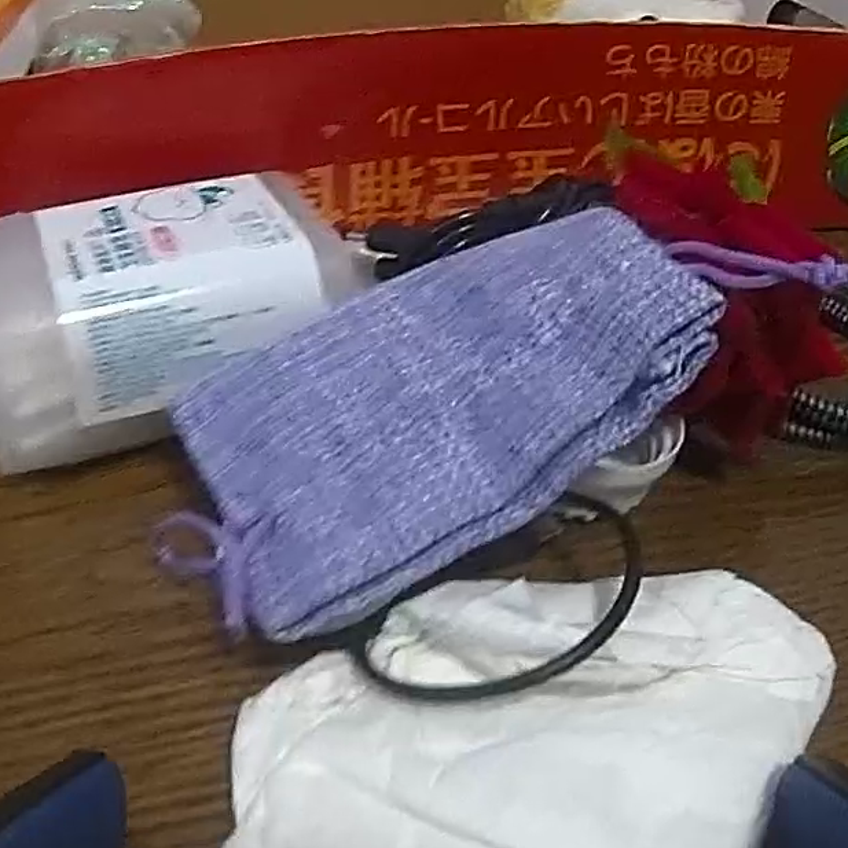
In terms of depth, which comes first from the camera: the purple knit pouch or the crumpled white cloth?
the crumpled white cloth

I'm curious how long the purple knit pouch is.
0.096 meters

